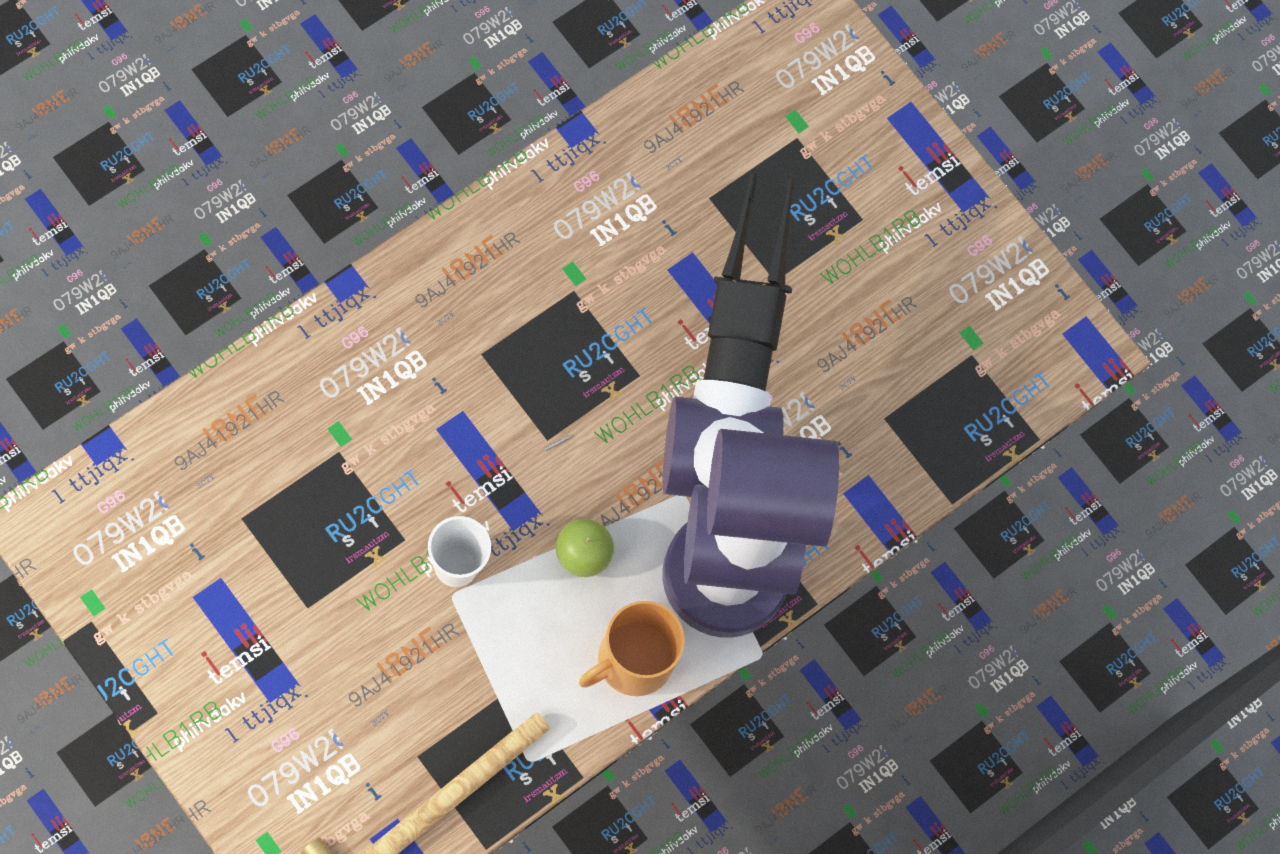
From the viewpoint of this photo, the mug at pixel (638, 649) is 3.19 m away.
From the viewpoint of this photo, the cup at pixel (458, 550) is 3.21 m away.
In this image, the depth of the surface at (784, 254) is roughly 3.16 m.
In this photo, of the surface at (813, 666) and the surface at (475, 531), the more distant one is the surface at (813, 666).
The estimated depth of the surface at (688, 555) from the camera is 3.07 m.
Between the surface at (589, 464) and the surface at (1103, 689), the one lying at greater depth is the surface at (1103, 689).
